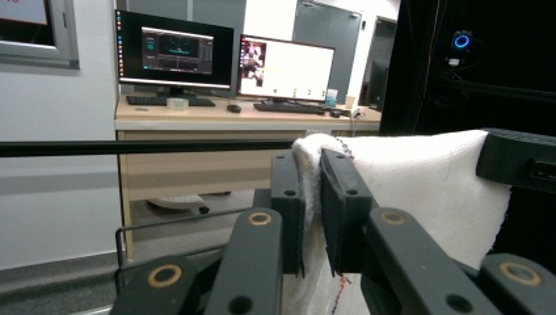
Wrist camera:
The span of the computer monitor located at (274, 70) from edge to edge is 350 millimeters.
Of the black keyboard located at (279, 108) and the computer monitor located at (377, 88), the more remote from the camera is the computer monitor.
